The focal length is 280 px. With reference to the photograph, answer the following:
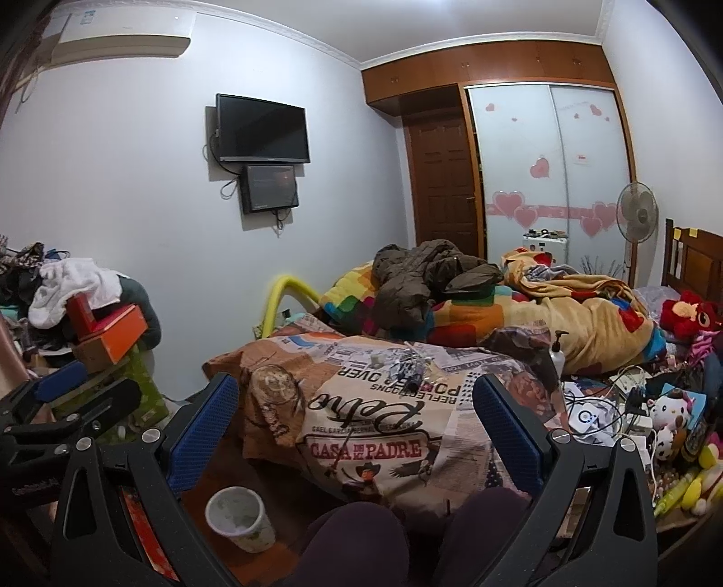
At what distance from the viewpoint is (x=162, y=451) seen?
65 mm

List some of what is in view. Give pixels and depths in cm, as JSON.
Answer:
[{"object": "printed quilt", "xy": [362, 434], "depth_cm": 56.4}]

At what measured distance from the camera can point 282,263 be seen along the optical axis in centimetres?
178.8

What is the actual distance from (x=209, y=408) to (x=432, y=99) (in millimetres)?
3161

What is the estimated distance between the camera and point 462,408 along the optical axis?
52.7cm

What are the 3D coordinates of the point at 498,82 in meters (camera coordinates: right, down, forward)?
(1.282, -1.901, 1.636)

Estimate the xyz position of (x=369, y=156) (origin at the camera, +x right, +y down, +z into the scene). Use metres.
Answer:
(0.168, -1.408, 2.505)

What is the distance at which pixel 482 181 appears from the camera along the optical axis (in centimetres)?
209.0

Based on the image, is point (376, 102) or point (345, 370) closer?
point (345, 370)

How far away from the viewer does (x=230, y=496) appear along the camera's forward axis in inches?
25.38

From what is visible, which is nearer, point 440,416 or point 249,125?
point 440,416

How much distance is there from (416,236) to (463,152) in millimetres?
1188

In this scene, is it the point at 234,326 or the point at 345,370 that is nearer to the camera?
the point at 345,370

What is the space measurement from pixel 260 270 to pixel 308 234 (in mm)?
488

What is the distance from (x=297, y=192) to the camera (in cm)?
171.2

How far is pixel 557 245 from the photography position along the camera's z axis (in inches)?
61.94

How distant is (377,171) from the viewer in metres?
2.645

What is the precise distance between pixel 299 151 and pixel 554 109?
2168 millimetres
